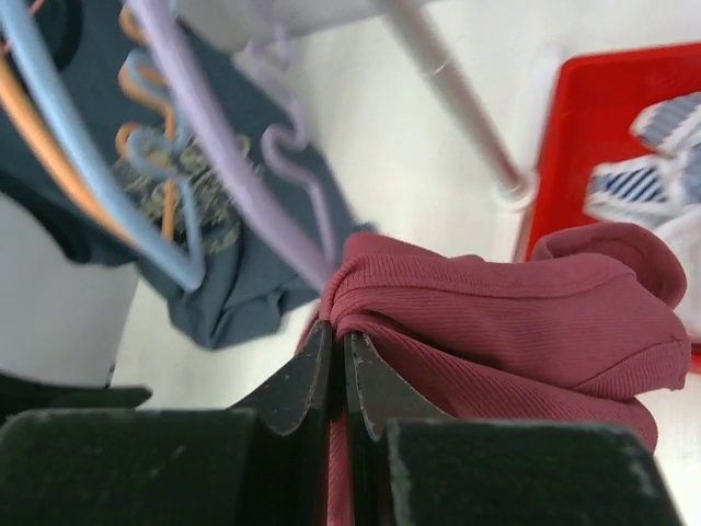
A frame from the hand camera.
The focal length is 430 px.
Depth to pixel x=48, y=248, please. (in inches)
About 29.2 in

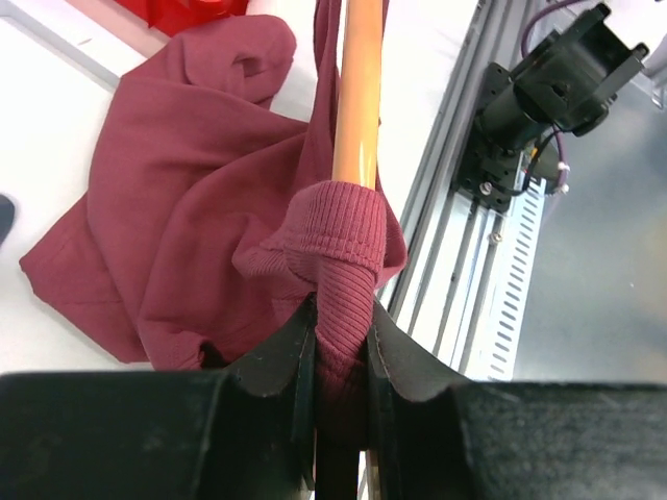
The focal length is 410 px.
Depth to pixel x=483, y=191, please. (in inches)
About 16.9 in

